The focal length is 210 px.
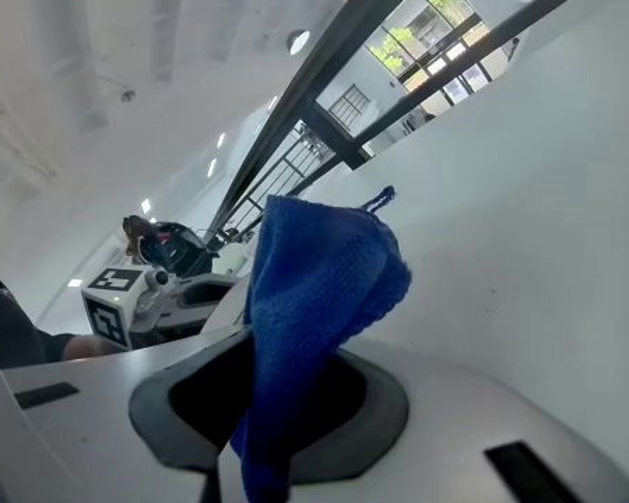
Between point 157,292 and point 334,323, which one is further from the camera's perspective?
point 157,292

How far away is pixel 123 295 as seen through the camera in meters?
0.163

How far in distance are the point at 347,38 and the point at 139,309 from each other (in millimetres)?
601

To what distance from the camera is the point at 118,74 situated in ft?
4.964

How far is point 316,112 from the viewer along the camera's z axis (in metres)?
0.509

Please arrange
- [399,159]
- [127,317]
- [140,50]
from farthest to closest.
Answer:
[140,50] > [399,159] > [127,317]

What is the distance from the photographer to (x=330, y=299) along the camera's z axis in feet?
0.288

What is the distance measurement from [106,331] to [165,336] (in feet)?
0.238

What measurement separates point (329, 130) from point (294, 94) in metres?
0.141

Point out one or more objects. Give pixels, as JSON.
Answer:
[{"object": "blue cloth", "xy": [309, 303]}]

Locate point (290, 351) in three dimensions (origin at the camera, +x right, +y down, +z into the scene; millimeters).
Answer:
(-9, 41, 83)

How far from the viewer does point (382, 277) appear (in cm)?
9.7

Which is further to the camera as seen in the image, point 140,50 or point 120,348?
point 140,50

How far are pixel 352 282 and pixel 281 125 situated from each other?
64.9cm

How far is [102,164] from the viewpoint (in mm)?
2119

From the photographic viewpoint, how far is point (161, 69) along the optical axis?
208.3cm

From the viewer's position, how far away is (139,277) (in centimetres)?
19.7

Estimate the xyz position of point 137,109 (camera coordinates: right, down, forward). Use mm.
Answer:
(-2767, -2256, 2188)
